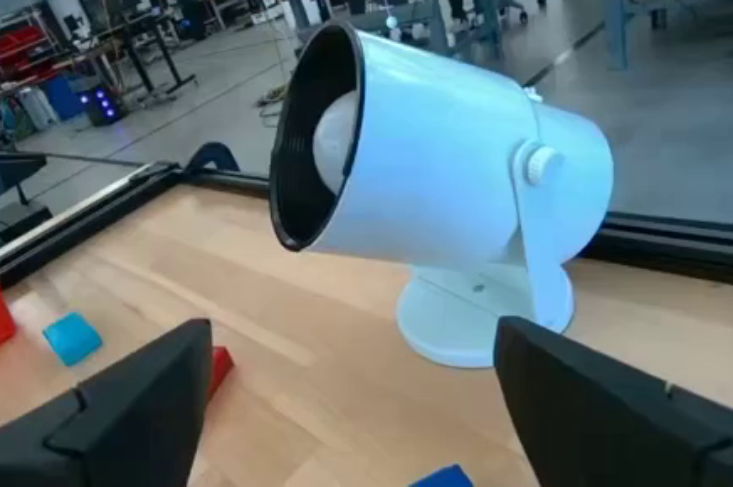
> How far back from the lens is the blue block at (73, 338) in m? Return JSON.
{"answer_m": 0.461}
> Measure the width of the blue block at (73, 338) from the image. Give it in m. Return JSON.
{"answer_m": 0.034}
